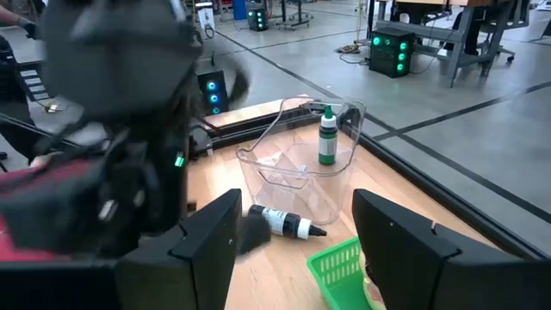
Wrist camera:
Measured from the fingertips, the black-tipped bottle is 305 mm away.
